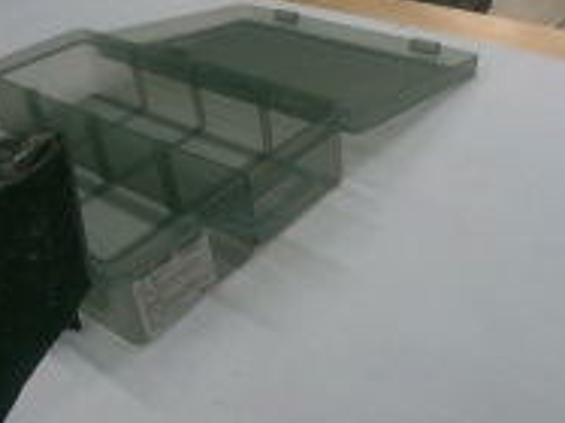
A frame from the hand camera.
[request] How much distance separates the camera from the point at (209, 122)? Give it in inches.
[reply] roughly 14.2 inches
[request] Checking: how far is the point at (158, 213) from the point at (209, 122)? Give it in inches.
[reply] roughly 2.9 inches
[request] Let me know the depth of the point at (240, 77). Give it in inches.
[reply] roughly 13.1 inches
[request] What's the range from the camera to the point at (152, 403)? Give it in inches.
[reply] roughly 8.9 inches
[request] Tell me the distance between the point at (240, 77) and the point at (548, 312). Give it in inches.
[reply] roughly 7.4 inches
